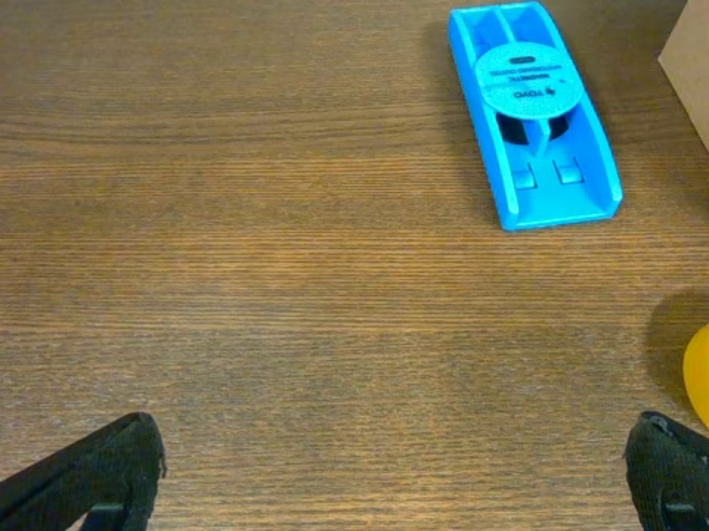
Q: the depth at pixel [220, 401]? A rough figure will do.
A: 8 inches.
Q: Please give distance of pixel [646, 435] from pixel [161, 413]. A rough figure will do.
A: 7 inches.
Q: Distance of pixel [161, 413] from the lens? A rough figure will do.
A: 8 inches.
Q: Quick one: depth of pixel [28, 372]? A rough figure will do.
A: 8 inches.
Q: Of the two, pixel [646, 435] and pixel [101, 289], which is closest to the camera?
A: Pixel [646, 435].
